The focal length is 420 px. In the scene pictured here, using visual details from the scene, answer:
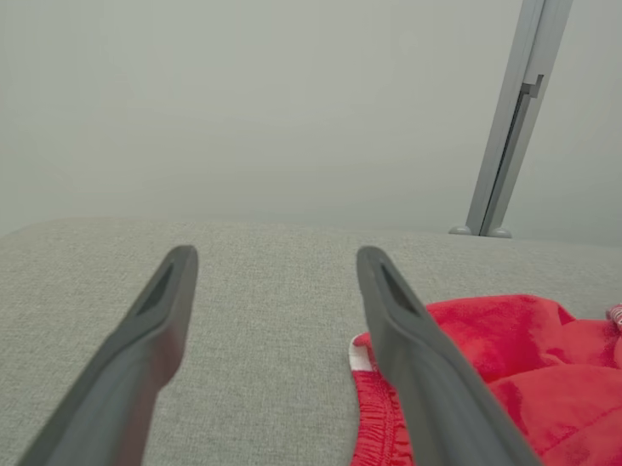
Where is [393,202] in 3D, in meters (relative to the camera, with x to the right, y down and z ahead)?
(0.147, -0.053, 0.749)

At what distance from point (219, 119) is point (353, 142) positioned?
230 millimetres

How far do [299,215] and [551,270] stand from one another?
44.9cm

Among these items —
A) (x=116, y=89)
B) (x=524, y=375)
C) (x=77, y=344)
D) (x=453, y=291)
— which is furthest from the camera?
(x=116, y=89)

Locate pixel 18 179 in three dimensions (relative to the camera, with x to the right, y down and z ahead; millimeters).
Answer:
(-562, -102, 765)

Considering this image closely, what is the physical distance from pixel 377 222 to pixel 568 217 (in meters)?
0.34

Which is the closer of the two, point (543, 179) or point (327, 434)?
point (327, 434)

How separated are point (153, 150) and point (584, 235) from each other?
786mm

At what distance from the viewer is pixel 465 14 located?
608 mm

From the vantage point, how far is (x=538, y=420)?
197mm

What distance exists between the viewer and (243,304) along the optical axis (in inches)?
12.60

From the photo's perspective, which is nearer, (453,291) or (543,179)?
(453,291)

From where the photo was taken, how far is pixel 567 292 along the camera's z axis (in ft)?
1.17

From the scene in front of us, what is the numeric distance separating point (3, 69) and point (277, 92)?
47.1 centimetres

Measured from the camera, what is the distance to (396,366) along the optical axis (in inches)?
3.19

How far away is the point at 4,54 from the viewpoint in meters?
0.66

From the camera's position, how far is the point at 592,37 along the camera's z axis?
616 mm

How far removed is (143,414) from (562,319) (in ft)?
0.90

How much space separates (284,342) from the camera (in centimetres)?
28.4

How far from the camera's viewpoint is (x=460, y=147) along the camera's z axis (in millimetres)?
699

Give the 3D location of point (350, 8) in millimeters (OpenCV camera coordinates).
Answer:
(58, -331, 610)

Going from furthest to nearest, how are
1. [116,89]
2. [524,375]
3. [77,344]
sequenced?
[116,89], [77,344], [524,375]

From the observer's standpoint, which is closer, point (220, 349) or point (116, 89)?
point (220, 349)
